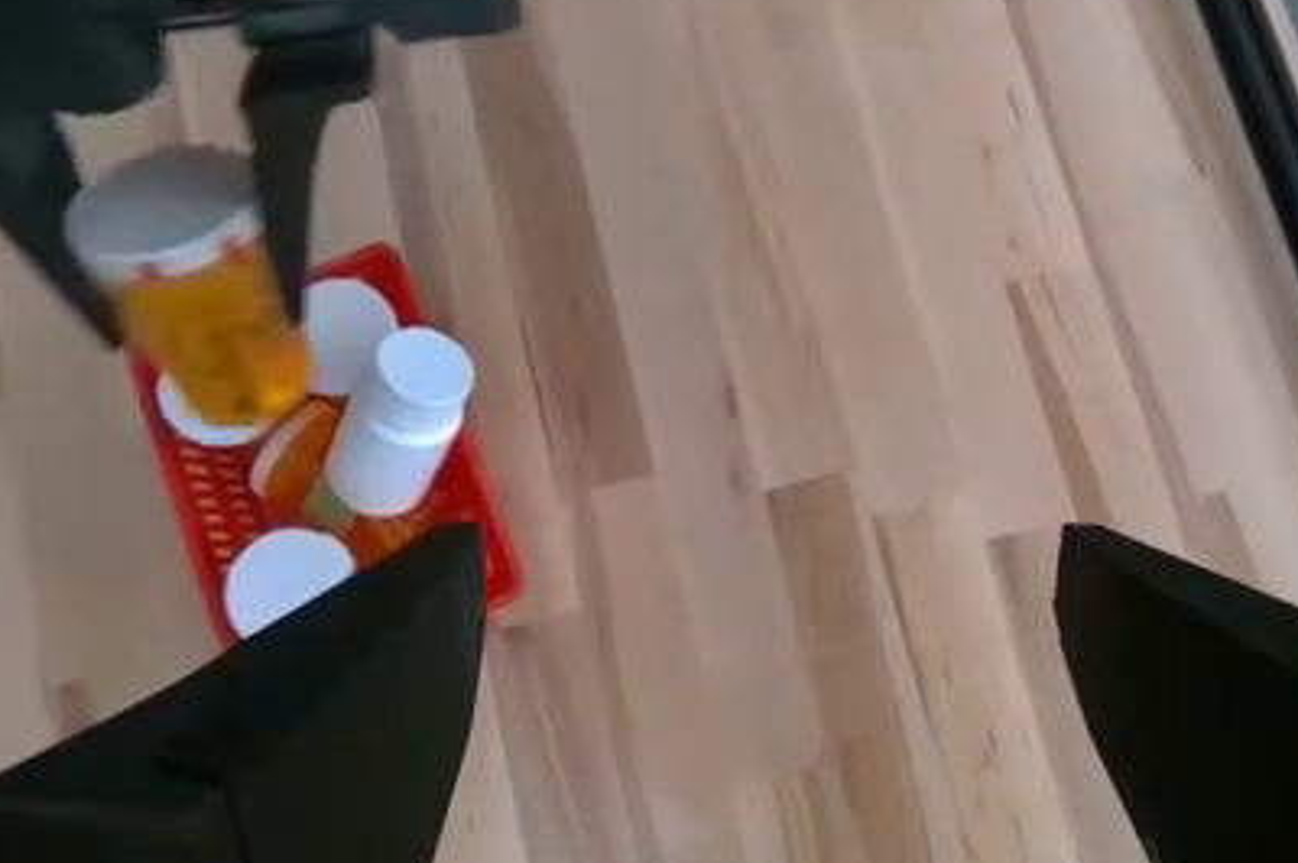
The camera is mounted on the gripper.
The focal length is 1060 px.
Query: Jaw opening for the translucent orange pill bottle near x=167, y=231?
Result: Probably around 3.9 cm.
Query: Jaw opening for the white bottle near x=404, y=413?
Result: Probably around 4.0 cm.
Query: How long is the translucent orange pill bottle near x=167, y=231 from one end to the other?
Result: Roughly 7.6 cm at its longest.
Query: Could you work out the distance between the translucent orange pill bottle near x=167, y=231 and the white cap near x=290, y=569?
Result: 17.0 cm or so.
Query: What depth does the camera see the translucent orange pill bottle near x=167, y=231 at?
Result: Approximately 25.0 cm.
